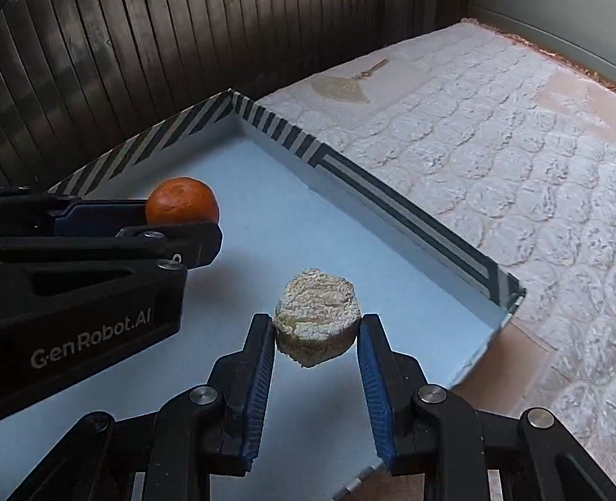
Operator: How much more distant from the viewpoint is the quilted pink mattress at 541,170 than the box at 400,211 in cm? Round it. Return JSON.
Robot: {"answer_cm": 6}
Operator: Farther one, point 486,242 or point 293,365? Return JSON.
Robot: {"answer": "point 486,242"}
Operator: Is point 505,373 more distant from the camera than 10 centimeters? Return JSON.
Robot: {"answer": true}
